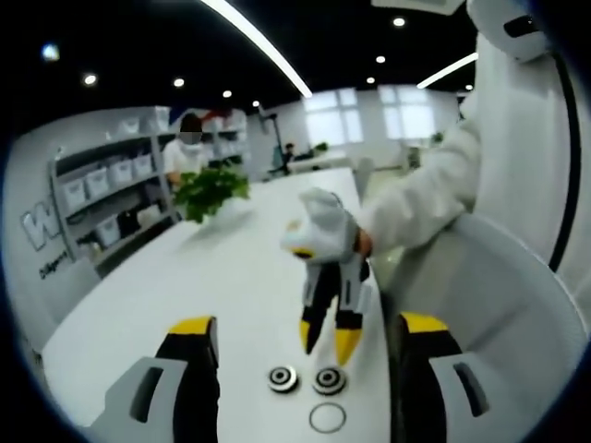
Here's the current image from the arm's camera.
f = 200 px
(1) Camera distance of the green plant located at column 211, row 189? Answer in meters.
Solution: 0.726
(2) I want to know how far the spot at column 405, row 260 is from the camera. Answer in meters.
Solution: 0.292
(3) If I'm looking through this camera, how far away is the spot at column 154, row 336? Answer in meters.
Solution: 0.289
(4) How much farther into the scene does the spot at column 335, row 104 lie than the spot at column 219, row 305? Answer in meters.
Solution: 3.984
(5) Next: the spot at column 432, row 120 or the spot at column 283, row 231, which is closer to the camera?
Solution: spot at column 283, row 231
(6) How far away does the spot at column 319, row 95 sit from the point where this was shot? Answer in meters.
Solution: 4.369
